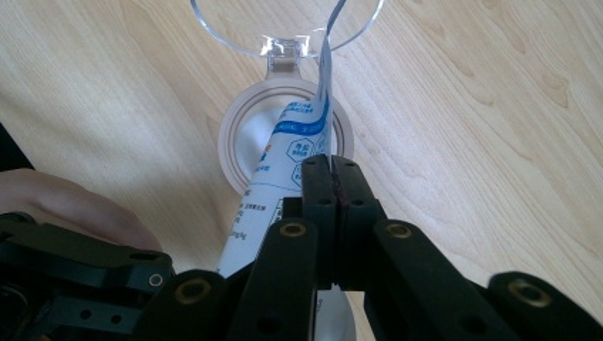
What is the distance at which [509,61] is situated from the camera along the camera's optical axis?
11.56 inches

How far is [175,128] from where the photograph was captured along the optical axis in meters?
0.263

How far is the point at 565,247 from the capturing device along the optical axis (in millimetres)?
294

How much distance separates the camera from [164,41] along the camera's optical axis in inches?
10.41

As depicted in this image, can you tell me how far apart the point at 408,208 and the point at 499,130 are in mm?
116

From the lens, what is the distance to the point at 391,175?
0.918 ft

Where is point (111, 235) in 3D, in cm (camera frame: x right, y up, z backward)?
(-10.3, -3.5, -16.6)

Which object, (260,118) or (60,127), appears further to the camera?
(60,127)

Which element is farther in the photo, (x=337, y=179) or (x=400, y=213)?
(x=400, y=213)

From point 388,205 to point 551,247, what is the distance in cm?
16.6

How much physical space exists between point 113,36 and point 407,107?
0.867ft

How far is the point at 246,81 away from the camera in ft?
0.886

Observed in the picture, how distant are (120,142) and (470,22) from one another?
335 millimetres

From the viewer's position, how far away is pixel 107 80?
0.851 feet

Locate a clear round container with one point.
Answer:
(245, 147)

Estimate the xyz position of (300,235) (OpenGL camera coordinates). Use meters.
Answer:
(0.000, -0.015, -0.073)

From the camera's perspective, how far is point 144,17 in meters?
0.264

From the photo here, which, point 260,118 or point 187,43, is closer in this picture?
point 260,118
